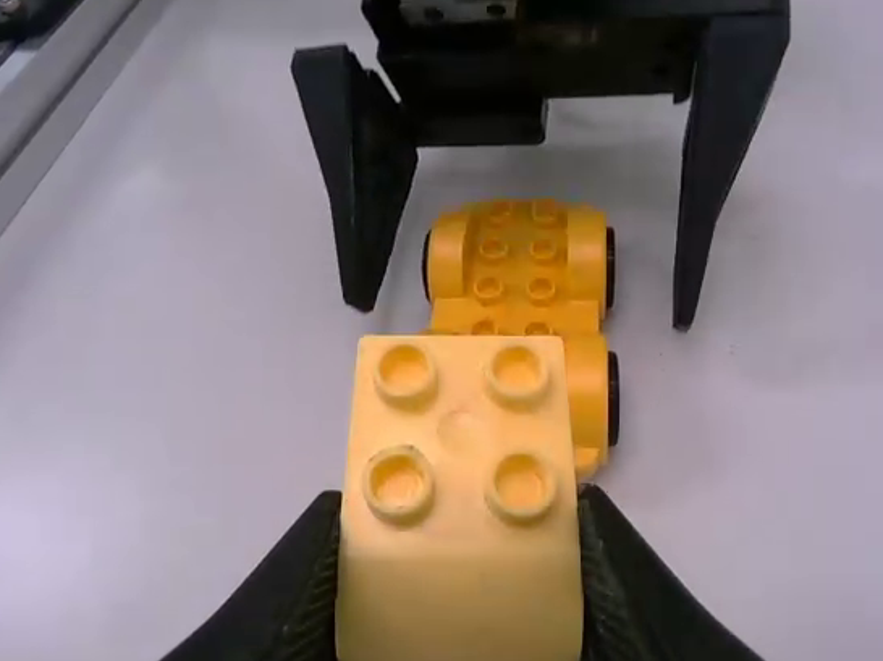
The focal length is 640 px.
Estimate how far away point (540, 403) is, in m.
0.096
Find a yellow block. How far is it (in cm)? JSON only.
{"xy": [460, 540], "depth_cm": 8.5}
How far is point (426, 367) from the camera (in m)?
0.098
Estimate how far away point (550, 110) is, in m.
0.283
